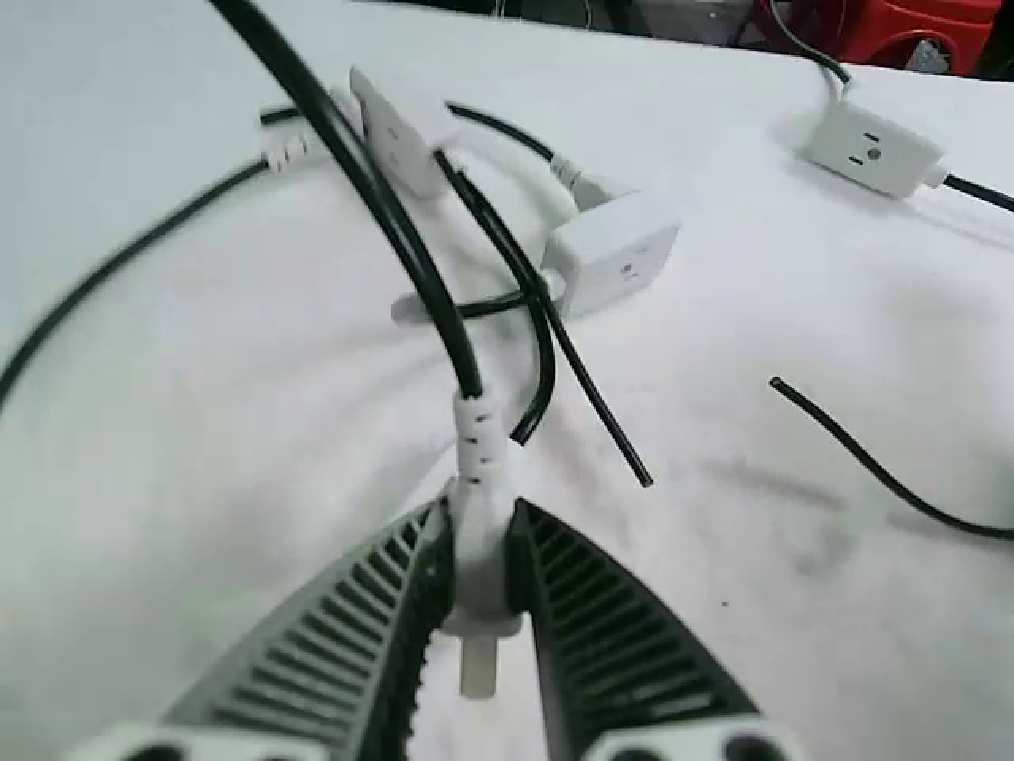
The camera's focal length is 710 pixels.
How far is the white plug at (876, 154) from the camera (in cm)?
31.8
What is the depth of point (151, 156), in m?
0.262
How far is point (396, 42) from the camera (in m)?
0.335
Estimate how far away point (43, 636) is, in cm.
16.9
